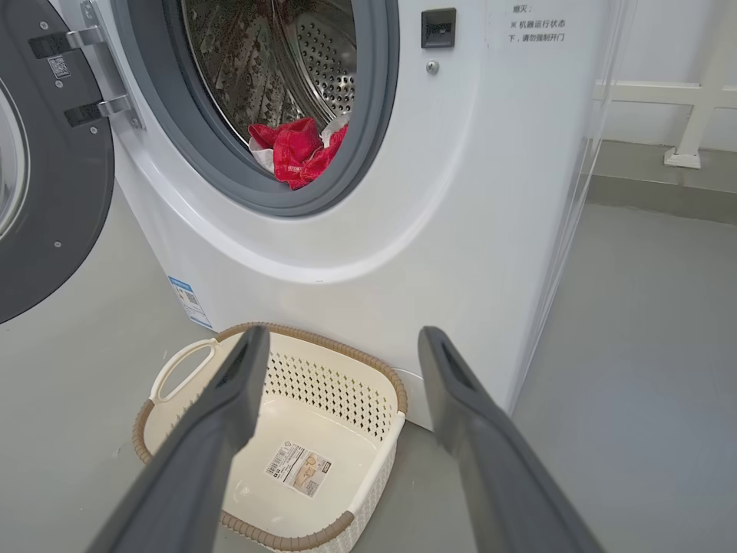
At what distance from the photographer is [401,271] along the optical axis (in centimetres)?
37.0

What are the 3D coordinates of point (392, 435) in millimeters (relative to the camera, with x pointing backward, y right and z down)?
(-362, 23, 155)

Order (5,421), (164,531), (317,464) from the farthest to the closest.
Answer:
1. (5,421)
2. (317,464)
3. (164,531)

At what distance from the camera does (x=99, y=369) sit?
2.256ft

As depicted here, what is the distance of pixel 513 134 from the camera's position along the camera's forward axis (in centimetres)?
25.9

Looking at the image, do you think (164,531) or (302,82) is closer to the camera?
(164,531)

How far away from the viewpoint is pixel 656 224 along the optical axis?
0.933m

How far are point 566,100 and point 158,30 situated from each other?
17.40 inches

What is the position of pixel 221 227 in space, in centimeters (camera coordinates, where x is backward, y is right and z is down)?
(-51.7, -20.7, -6.8)

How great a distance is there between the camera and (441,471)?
0.493m

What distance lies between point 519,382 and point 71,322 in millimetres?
958

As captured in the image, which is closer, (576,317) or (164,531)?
(164,531)

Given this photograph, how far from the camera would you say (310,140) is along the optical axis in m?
0.501

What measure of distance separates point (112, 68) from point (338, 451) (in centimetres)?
57.5

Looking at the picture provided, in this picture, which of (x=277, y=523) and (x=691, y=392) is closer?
(x=277, y=523)

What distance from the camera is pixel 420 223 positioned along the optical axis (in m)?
0.332

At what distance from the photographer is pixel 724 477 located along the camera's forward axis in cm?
46.7

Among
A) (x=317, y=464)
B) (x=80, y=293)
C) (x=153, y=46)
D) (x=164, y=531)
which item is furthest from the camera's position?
(x=80, y=293)

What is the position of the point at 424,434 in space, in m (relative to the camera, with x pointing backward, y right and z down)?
(-0.535, 0.079, 0.227)

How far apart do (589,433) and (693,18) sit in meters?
0.975

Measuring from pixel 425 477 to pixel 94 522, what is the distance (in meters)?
0.457

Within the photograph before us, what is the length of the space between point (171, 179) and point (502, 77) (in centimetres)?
44.5

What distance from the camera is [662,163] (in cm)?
101.4
